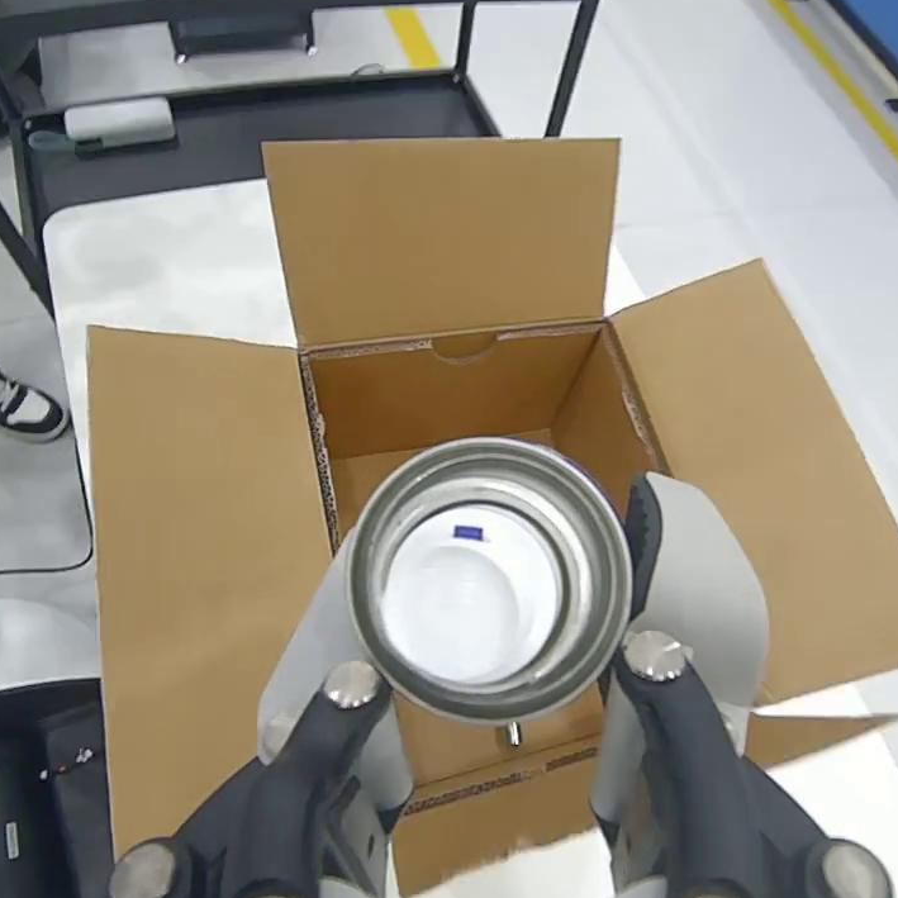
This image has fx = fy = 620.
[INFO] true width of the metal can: 4.4 cm
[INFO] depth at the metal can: 9.9 cm
